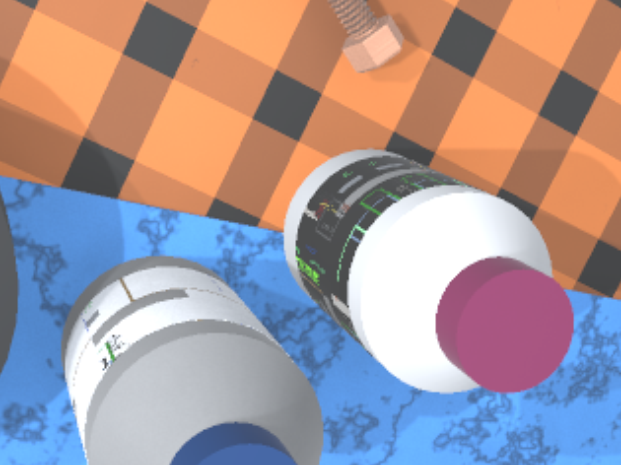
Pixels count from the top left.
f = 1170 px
Based on this photo, what's the distance between the bottle seen at (x=190, y=414) and point (x=306, y=109)? No need to be exact. Don't use digits.
Thirteen centimetres.
Based on this photo, what's the distance between point (x=32, y=333) and point (x=511, y=174)? No need to be exact. Don't use digits.
Sixteen centimetres.
Based on this photo, what's the distance between point (x=54, y=420) and point (x=56, y=276)? No need to be exact. Don't use digits.
Five centimetres.
the bottle seen at (x=190, y=414) or point (x=511, y=174) nearer to camera
The bottle seen at (x=190, y=414).
81 centimetres: is point (x=56, y=276) farther than that from the camera? (yes/no)
No.
Estimate the distance from the camera to point (x=306, y=109). No need to be exact. Don't use digits.
Thirty-six centimetres.
